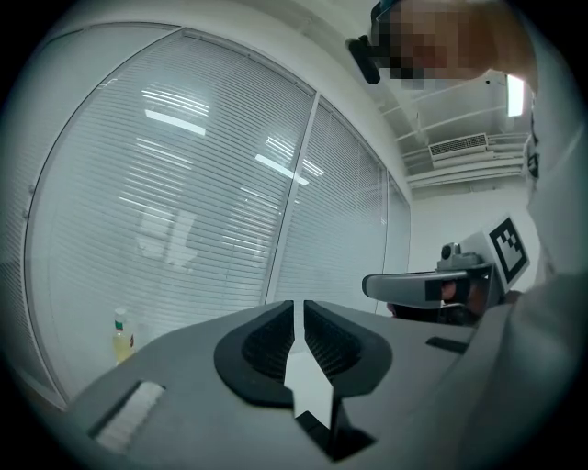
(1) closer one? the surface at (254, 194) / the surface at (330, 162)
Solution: The surface at (254, 194).
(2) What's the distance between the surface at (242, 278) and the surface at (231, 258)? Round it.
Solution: 9 cm.
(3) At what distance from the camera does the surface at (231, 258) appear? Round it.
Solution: 47 cm.
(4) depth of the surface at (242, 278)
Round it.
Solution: 49 cm.
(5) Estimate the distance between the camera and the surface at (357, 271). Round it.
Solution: 90 cm.
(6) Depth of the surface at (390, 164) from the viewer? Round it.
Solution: 144 cm.
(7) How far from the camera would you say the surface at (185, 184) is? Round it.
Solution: 38 cm.
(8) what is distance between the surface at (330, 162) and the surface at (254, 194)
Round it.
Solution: 54 cm.
